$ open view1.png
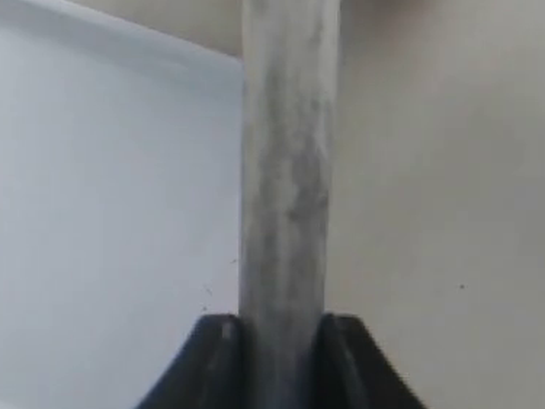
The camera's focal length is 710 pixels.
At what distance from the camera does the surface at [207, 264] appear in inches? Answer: 12.4
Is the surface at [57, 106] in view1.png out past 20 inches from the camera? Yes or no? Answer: no
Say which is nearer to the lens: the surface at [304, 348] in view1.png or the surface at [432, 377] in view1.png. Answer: surface at [304, 348] in view1.png
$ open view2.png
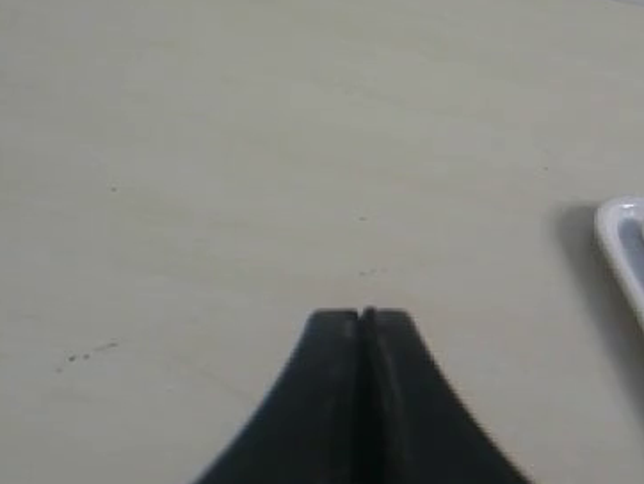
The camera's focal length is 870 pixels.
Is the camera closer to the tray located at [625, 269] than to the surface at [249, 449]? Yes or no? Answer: no
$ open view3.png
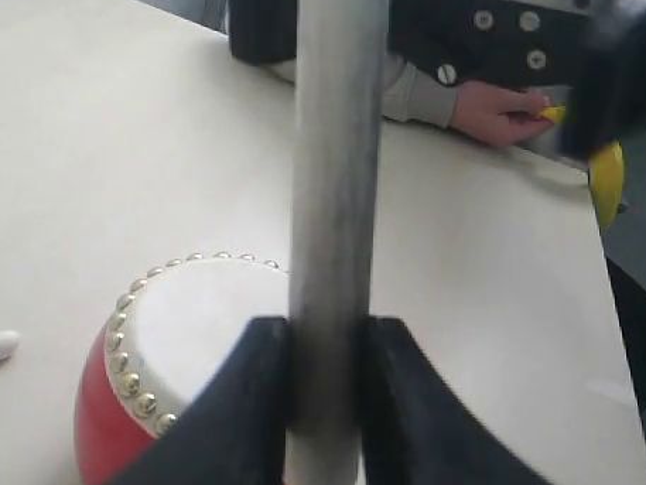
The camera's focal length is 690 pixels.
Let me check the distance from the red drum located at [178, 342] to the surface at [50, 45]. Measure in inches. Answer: 20.2
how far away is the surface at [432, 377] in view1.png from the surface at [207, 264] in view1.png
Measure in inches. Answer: 4.2
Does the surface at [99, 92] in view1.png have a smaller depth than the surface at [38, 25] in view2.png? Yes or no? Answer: yes
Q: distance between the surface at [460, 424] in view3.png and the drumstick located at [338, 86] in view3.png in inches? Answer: 2.1
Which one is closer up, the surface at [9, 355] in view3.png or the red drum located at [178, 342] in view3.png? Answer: red drum located at [178, 342] in view3.png
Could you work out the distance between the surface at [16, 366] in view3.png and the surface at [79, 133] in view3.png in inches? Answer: 10.2
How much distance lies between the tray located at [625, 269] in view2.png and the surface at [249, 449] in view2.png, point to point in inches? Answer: 13.9
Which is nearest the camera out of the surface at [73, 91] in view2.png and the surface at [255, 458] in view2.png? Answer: surface at [255, 458] in view2.png
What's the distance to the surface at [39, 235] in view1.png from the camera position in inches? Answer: 12.7
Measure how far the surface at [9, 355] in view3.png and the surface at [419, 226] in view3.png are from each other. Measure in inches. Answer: 14.4
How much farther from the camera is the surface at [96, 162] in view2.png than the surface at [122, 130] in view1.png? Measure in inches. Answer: 3.5
